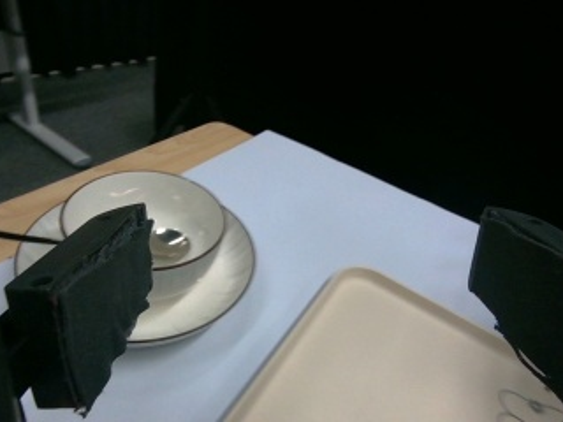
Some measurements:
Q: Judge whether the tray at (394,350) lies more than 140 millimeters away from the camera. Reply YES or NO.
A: YES
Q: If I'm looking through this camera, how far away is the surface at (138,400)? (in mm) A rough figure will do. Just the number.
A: 243
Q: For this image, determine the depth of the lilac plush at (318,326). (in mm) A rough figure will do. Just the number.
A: no lilac plush in this image
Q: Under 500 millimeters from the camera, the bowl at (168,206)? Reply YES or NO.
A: YES
